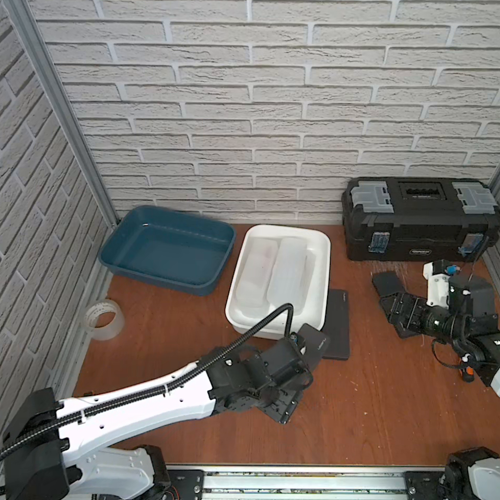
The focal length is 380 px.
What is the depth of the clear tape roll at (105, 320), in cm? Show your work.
Edges: (105, 298), (105, 341)
True size ≈ 11.0 cm
Apparent size = 341 - 298 = 43 px
Distance = focal length * true size / apparent size = 380 * 11.0 / 43 = 97.2 cm
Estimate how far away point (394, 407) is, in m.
0.871
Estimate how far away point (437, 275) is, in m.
0.725
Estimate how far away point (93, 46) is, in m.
0.860
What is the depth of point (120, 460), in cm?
57.9
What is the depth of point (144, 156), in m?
1.090
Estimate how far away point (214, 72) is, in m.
0.905
